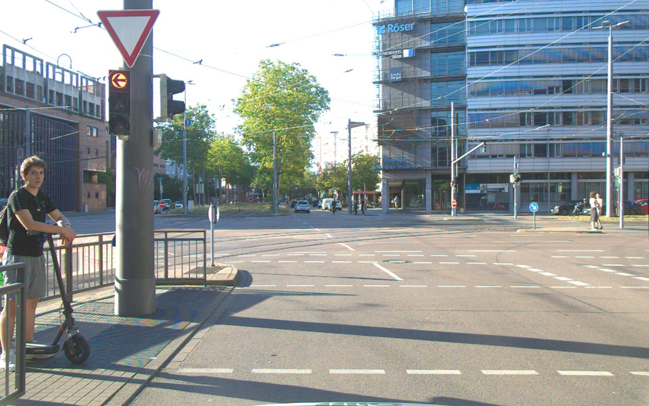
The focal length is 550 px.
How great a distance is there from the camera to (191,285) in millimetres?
9959

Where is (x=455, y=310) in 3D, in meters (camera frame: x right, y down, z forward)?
(1.82, 1.52, 7.89)

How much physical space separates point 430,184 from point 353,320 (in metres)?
57.0

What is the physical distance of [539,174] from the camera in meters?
60.7

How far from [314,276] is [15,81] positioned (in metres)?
71.7

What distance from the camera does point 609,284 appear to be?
1048cm

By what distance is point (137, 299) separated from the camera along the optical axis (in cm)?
729

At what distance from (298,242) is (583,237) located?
1164 centimetres

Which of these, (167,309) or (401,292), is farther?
(401,292)

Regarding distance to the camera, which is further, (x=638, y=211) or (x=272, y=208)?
(x=272, y=208)

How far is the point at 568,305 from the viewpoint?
8284 mm

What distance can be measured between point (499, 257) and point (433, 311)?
27.0ft

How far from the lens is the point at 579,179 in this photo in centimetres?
6011

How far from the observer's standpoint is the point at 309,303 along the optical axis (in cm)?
820

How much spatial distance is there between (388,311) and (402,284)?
2.53 meters

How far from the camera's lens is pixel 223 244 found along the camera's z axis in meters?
19.8

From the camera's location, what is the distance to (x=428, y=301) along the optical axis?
8536 millimetres

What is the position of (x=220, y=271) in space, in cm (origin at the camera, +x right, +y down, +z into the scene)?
(-225, 140, 1125)

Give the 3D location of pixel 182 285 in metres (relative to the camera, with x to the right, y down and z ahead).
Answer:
(-2.70, 1.49, 9.97)

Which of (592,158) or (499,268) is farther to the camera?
(592,158)

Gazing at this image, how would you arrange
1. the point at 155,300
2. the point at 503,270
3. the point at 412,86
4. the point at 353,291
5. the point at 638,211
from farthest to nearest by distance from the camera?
1. the point at 412,86
2. the point at 638,211
3. the point at 503,270
4. the point at 353,291
5. the point at 155,300

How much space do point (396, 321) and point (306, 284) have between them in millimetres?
3304

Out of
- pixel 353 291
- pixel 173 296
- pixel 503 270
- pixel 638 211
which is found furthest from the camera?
pixel 638 211
